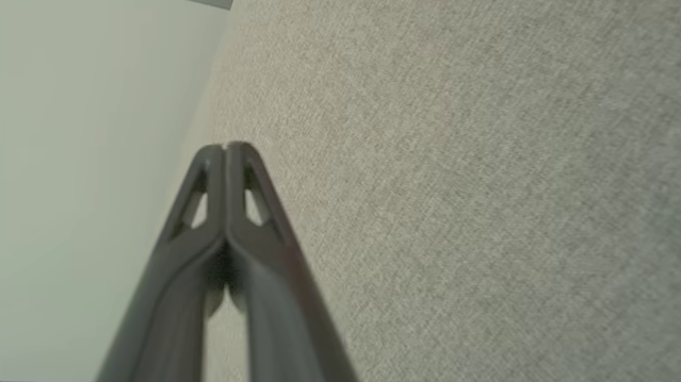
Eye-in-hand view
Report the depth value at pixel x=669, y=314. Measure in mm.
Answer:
142mm
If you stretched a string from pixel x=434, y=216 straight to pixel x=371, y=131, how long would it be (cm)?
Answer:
5.0cm
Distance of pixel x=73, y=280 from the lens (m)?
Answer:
0.894m
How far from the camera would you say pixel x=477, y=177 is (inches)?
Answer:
7.3in
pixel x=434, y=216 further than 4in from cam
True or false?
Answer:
true
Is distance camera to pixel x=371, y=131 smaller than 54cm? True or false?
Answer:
true
